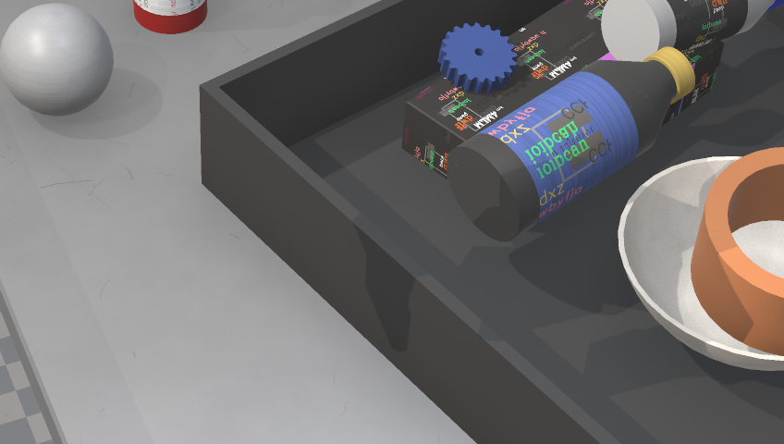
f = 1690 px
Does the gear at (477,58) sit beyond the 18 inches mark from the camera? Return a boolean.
true
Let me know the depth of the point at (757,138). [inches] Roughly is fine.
41
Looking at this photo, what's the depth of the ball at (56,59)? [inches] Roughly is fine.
38
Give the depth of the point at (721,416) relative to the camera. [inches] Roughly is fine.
35
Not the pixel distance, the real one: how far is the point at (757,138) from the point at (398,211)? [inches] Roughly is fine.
9
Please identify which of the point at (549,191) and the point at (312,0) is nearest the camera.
point at (549,191)
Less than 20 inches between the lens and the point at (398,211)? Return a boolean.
false
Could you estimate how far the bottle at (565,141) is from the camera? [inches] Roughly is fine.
35
